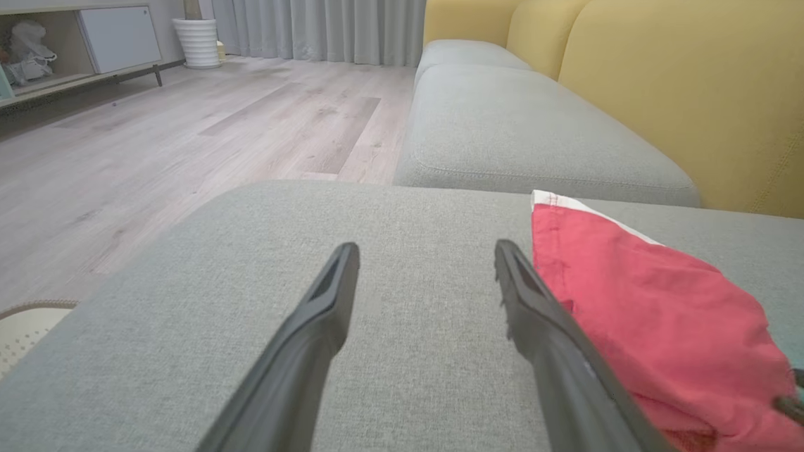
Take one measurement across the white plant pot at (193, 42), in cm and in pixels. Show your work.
Physical span ≈ 27.5 cm
Endpoints: (181, 44), (216, 40)
Span in the image = √((216 - 181)² + (44 - 40)²) = 35 px
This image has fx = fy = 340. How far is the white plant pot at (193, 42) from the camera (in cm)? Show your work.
Distance = focal length · physical span / span in the image = 340 · 27.5 / 35 = 267.1 cm
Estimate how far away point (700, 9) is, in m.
0.726
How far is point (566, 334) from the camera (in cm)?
7.1
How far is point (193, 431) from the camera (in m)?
0.181
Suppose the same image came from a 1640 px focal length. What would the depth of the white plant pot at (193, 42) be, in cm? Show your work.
Distance = focal length · physical span / span in the image = 1640 · 27.5 / 35 = 1288.6 cm
